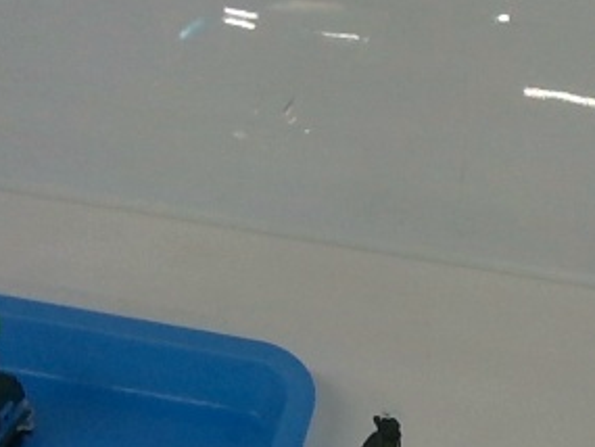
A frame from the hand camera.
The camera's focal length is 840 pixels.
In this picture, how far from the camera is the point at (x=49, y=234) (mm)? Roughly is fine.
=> Maybe 550 mm.
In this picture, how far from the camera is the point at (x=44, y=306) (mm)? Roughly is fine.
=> Maybe 448 mm.
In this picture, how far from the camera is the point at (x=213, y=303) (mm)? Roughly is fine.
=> Maybe 501 mm.
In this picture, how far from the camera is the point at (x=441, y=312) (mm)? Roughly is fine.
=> Maybe 501 mm.
